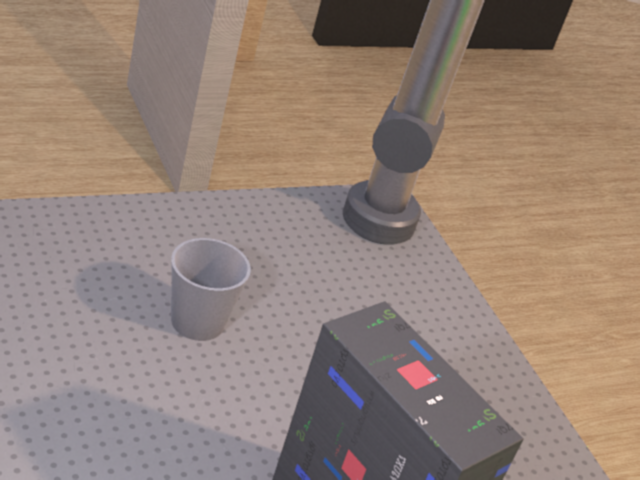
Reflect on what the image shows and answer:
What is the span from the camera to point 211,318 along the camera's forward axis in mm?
1124

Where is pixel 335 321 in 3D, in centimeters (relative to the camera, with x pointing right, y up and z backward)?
(1.2, -6.5, -89.1)

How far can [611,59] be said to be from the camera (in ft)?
12.753

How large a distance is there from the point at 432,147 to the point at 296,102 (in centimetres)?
191.5

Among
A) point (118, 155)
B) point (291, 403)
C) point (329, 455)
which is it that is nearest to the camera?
point (329, 455)

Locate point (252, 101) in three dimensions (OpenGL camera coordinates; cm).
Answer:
(-18.8, 38.6, -309.9)

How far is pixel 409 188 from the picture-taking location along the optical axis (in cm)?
133.2

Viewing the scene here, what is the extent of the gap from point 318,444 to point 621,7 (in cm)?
370.6

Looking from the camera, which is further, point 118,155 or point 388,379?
point 118,155

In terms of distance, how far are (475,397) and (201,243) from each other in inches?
15.57

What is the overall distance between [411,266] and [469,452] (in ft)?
1.756

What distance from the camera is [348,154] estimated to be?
3.002 metres

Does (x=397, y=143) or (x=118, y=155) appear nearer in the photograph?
(x=397, y=143)

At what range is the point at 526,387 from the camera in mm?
1213

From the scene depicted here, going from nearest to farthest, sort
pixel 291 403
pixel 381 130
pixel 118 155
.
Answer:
pixel 291 403, pixel 381 130, pixel 118 155

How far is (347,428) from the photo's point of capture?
2.934ft

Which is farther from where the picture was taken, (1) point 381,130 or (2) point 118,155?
(2) point 118,155

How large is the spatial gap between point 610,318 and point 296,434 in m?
1.896

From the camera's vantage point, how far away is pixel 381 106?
3.248 m

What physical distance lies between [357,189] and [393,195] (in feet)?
0.197

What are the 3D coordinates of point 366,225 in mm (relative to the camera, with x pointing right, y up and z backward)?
(56, 17, -1339)

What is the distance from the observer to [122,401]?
106.0 centimetres

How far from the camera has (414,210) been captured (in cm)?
136.5
